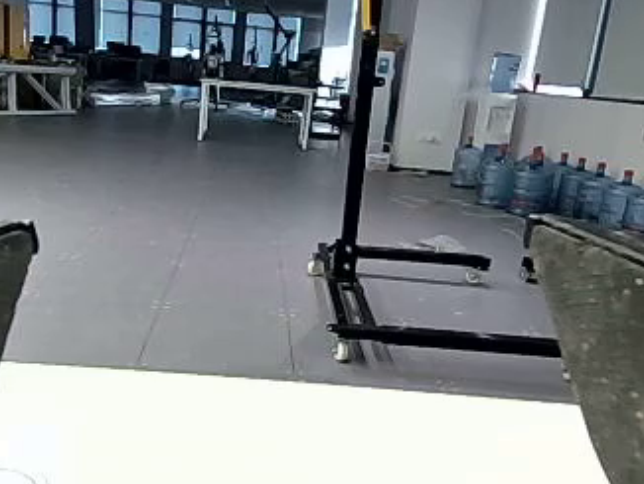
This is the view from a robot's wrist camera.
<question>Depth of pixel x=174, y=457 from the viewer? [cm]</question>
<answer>Approx. 33.7 cm.</answer>
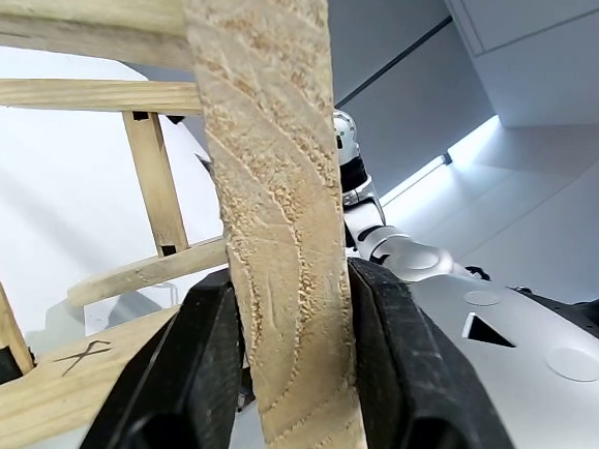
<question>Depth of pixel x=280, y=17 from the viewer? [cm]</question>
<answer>Approx. 6.9 cm.</answer>
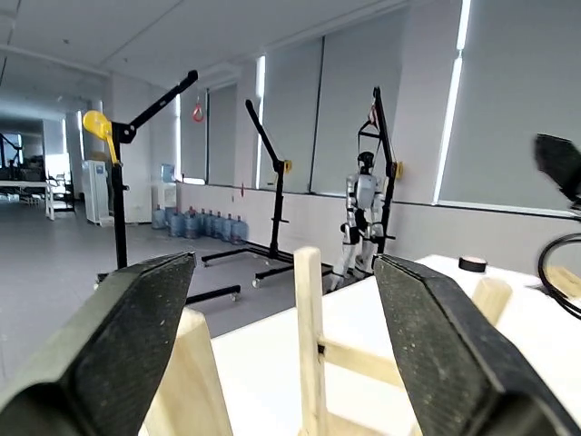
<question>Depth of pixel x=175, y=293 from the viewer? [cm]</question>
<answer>Approx. 8.5 cm.</answer>
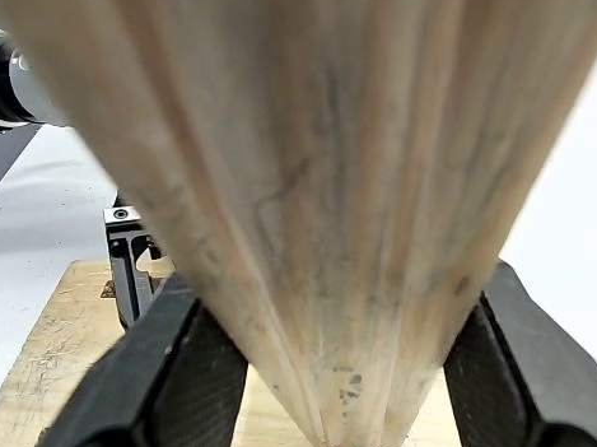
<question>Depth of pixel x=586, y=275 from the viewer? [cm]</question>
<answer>Approx. 22.1 cm.</answer>
